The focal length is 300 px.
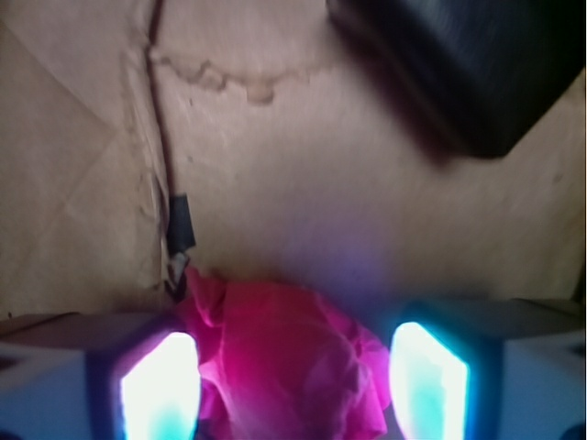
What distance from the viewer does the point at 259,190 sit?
0.07m

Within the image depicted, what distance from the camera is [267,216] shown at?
0.07 metres

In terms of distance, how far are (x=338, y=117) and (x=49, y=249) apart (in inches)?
3.26

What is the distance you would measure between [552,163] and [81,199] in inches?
4.56

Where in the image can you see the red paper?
[284, 362]

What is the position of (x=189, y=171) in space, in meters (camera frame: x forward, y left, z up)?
(0.072, 0.021, 0.013)

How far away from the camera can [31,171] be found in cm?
7.5

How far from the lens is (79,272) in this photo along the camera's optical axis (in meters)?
0.08

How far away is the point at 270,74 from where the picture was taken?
0.07 m

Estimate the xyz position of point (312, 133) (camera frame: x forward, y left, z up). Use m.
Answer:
(0.068, -0.008, 0.021)

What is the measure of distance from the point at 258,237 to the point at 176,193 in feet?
0.07

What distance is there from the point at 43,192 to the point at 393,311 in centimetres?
9.6

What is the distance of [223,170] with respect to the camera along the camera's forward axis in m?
0.07

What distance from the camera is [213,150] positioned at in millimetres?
71

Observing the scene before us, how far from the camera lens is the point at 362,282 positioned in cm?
7.5
